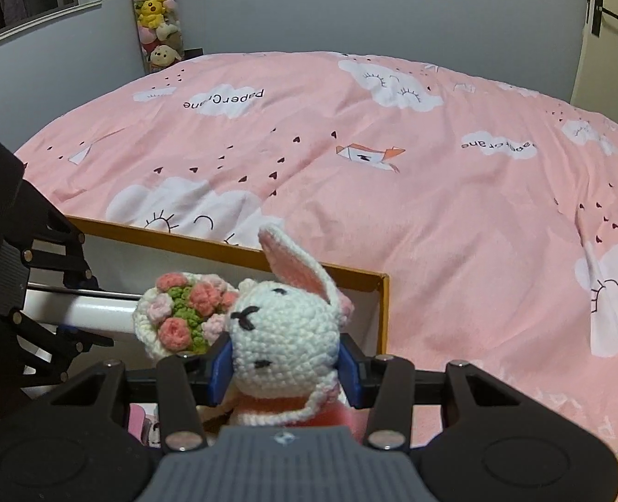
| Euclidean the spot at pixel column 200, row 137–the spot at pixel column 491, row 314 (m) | 0.509 |
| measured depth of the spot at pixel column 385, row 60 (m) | 0.839 |
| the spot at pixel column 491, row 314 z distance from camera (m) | 0.231 |
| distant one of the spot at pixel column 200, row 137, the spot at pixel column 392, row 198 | spot at pixel column 200, row 137 |
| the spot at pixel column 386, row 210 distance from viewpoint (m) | 0.315 |
